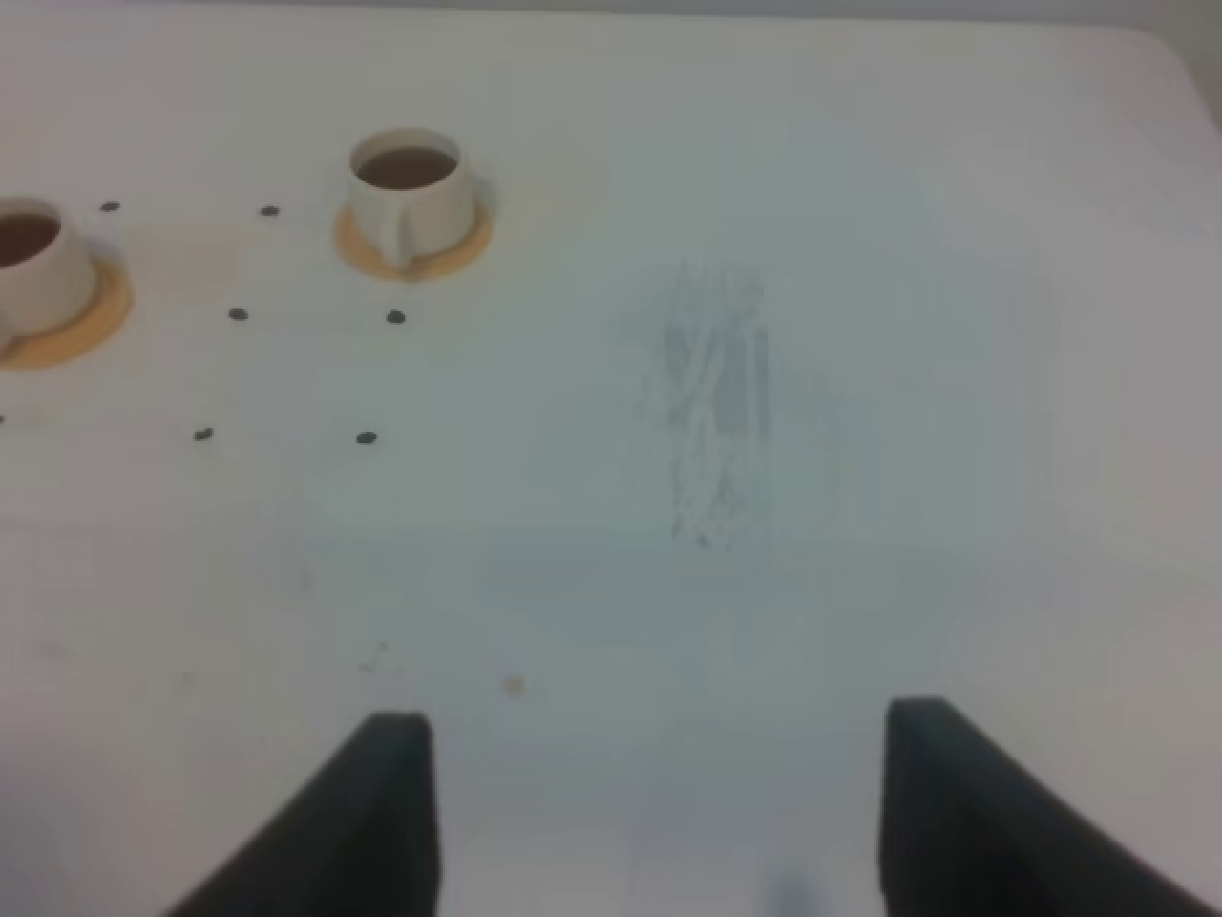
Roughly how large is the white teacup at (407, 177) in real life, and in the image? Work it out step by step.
Real size ≈ 6.2 cm
Edge pixels: (391, 129), (432, 253)
Size in the image = √((432 - 391)² + (253 - 129)²) = 131 px
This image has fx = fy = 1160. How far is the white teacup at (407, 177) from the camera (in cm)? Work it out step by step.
Depth = focal length · real size / size in the image = 1160 · 6.2 / 131 = 54.9 cm
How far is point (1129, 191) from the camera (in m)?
0.574
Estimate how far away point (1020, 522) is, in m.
0.439
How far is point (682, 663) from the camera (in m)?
0.399
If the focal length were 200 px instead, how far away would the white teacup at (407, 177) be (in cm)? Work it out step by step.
Depth = focal length · real size / size in the image = 200 · 6.2 / 131 = 9.5 cm
